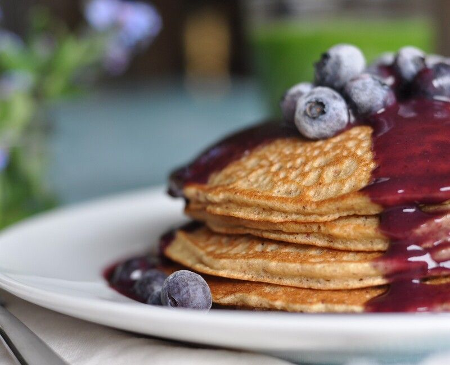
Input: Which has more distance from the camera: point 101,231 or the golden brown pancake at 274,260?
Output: point 101,231
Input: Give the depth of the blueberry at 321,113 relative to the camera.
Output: approx. 25.2 cm
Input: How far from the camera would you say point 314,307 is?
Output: approx. 22.4 cm
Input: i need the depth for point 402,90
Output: approx. 26.3 cm
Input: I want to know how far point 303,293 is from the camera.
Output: approx. 23.1 cm
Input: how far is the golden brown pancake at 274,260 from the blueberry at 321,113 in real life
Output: approx. 4.4 cm
